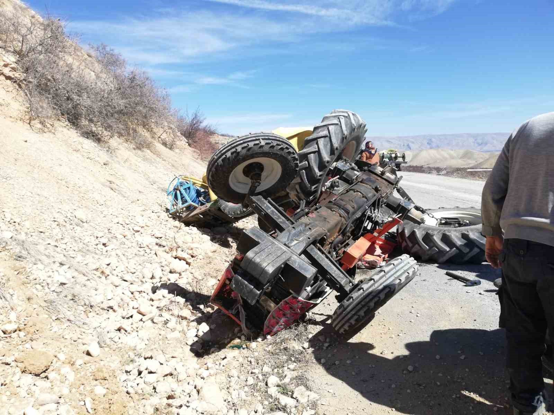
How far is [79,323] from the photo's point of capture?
2.92 metres

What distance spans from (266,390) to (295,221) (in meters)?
1.51

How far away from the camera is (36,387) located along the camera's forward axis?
7.64ft

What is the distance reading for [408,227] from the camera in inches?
204

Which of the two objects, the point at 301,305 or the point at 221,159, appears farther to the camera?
the point at 221,159

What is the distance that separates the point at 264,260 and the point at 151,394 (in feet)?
3.97

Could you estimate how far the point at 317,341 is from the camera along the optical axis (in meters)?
3.05

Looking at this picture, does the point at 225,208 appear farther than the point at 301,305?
Yes

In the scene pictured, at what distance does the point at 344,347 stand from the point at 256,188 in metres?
1.80

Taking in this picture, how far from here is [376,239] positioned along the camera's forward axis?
13.3 feet

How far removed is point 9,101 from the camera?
5.90 meters

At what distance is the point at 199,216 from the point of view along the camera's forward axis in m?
5.28

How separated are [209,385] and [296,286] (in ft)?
3.01

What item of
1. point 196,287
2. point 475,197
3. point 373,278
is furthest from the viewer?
point 475,197

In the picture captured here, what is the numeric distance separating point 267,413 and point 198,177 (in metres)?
7.93

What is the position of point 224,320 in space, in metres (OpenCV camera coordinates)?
(-0.50, 1.08, 3.50)

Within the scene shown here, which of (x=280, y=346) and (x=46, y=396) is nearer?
(x=46, y=396)

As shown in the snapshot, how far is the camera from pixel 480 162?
2762cm

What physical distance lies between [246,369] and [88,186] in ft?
11.4

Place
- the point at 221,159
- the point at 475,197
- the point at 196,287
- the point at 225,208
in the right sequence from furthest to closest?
1. the point at 475,197
2. the point at 225,208
3. the point at 196,287
4. the point at 221,159

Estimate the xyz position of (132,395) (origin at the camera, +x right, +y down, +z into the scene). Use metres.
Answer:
(-1.00, 1.29, 2.53)

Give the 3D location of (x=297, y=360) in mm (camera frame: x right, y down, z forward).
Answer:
(158, 1175, 2807)

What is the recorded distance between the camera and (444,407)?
2258 millimetres
